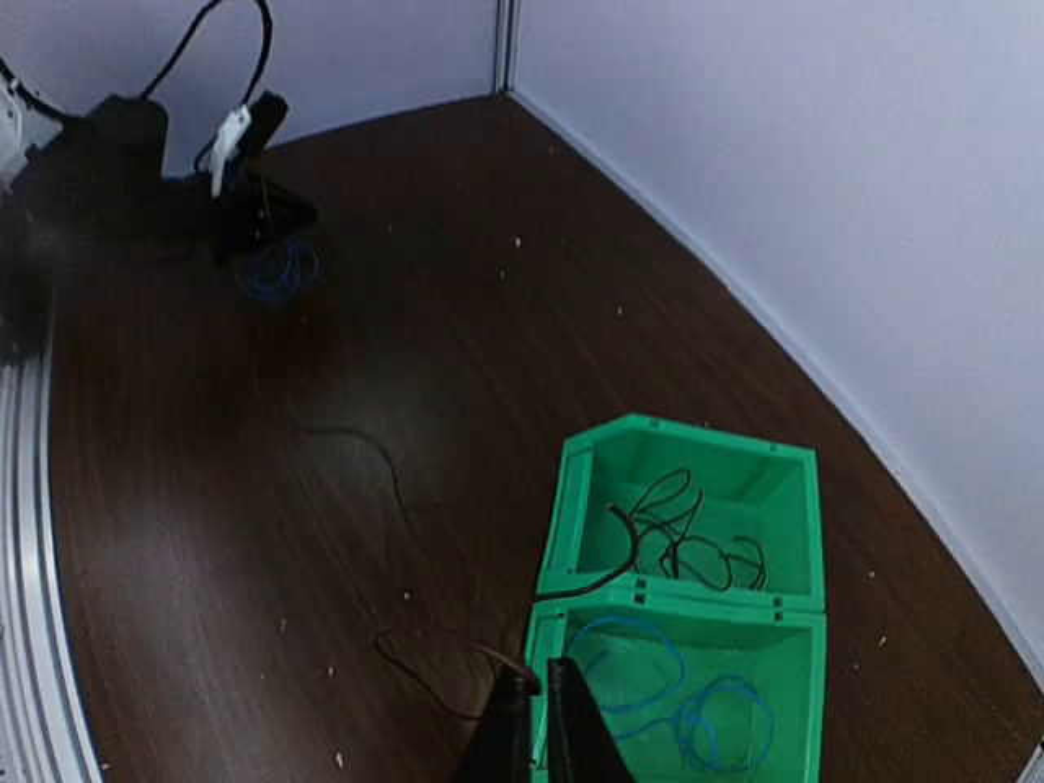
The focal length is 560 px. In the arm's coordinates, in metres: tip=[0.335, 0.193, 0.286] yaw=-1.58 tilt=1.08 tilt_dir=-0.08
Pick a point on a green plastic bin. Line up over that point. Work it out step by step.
Green plastic bin: pixel (759, 485)
Where the gripper would land: (485, 734)
Error right in the picture ≈ 0.199 m
Error up in the picture ≈ 0.167 m
Picture right, in the arm's axes = (cos(yaw), sin(yaw)) = (cos(-1.58), sin(-1.58)) = (-0.009, -1.000)
Picture up, in the arm's axes = (-sin(yaw), cos(yaw)) = (1.000, -0.009)
Move = error right * picture right + error up * picture up = 0.199 * (-0.009, -1.000) + 0.167 * (1.000, -0.009) = (0.165, -0.201) m
New position = tip + move = (0.335, 0.193) + (0.165, -0.201) = (0.500, -0.008) m
Length of the move = sqrt(0.165^2 + (-0.201)^2) = 0.260 m
Lined up before moving (within 0.02 m)? 0.260 >= 0.02, so no
